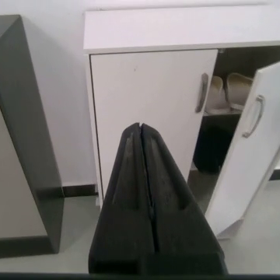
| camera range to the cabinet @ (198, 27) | 0.63 m |
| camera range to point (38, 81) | 0.82 m |
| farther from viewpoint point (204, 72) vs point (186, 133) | point (186, 133) |
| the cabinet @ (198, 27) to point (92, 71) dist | 0.29 m |
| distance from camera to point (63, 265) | 0.96 m |
